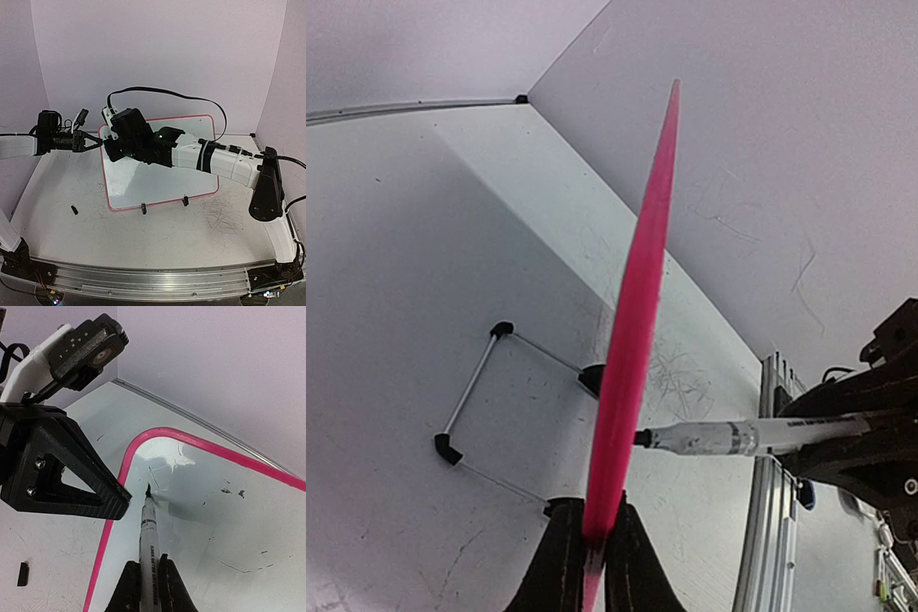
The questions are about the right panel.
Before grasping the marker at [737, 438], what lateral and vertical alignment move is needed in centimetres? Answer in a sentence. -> Slide 3.3 cm right and 1.6 cm up.
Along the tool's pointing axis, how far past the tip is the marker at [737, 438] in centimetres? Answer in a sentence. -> The marker at [737, 438] is 1.0 cm ahead.
